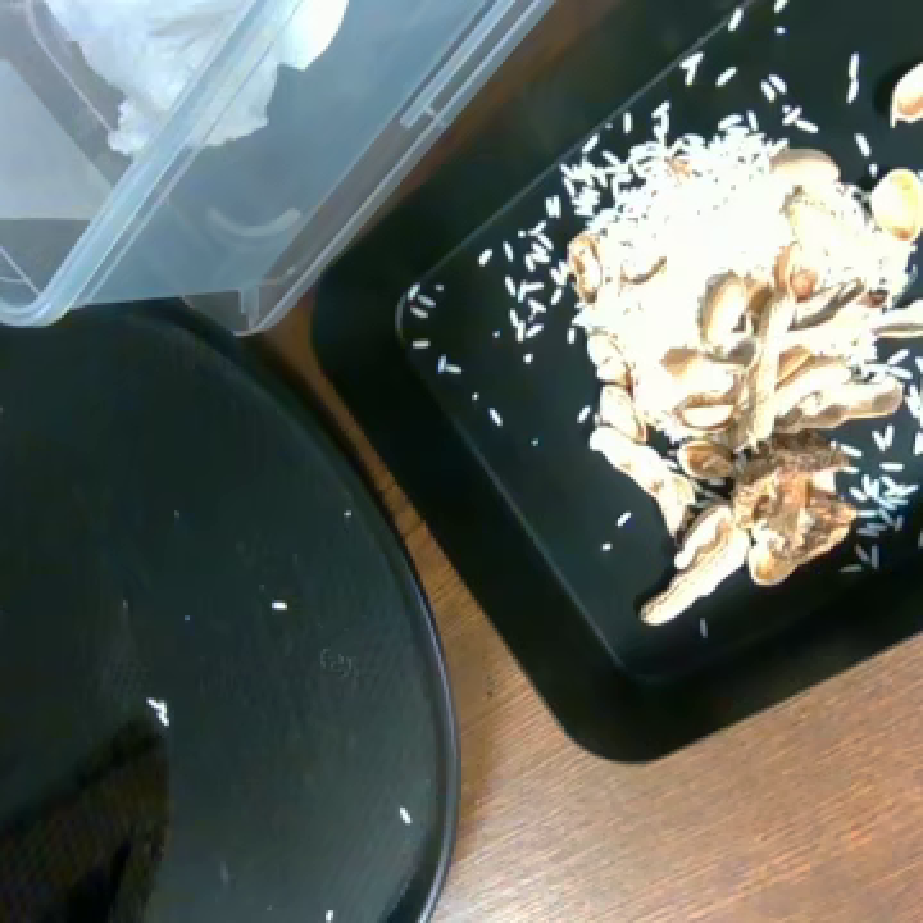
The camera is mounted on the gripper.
In the left-right direction, the black tray seen at (521, 498) is displaced from the claw by 1.4 centimetres to the left.
Relative to the camera, the black tray seen at (521, 498) sits at a depth of 29.8 centimetres.
